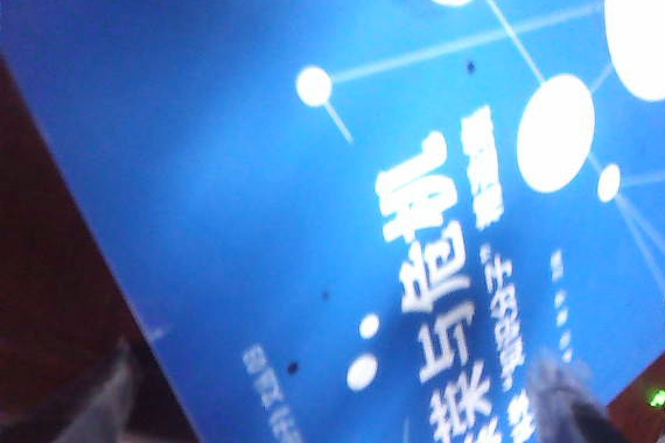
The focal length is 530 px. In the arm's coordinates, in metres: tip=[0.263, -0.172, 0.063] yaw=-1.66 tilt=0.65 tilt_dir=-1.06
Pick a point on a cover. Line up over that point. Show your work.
Cover: at (351, 152)
Where the gripper would land: (315, 360)
Offset right in the image: about 0.004 m
Offset up in the image: about 0.040 m
Image right, in the arm's axes = (cos(yaw), sin(yaw)) = (cos(-1.66), sin(-1.66)) = (-0.089, -0.996)
Image up, in the arm's axes = (-sin(yaw), cos(yaw)) = (0.996, -0.089)
Move = offset right * image right + offset up * image up = 0.004 * (-0.089, -0.996) + 0.040 * (0.996, -0.089) = (0.039, -0.008) m
Goal = tip + move = (0.263, -0.172) + (0.039, -0.008) = (0.302, -0.180) m
Length of the move = sqrt(0.039^2 + (-0.008)^2) = 0.040 m
Already lined up (within 0.02 m)? 0.040 >= 0.02, so no
